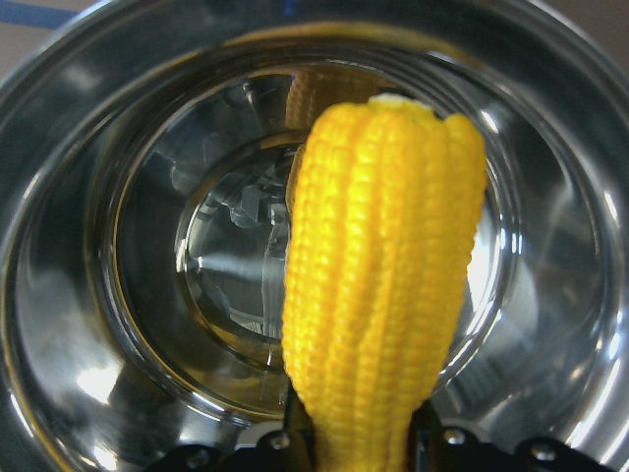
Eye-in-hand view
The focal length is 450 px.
The gripper is lined up with the corn at column 391, row 177 once it moves 0.2 inches to the right and 3.0 inches up.
